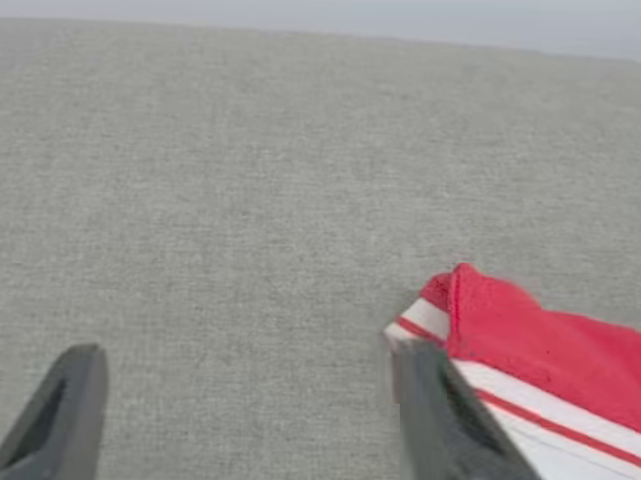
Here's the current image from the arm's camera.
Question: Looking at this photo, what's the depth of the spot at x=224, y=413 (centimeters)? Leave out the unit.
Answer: 24.4

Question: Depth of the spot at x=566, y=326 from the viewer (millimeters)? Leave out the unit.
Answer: 265

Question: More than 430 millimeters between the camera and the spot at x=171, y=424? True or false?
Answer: false

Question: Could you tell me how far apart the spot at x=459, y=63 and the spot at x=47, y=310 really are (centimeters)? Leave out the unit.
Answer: 27.6

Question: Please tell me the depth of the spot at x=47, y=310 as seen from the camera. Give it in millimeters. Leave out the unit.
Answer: 268

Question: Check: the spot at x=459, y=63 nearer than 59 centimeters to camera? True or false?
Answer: true

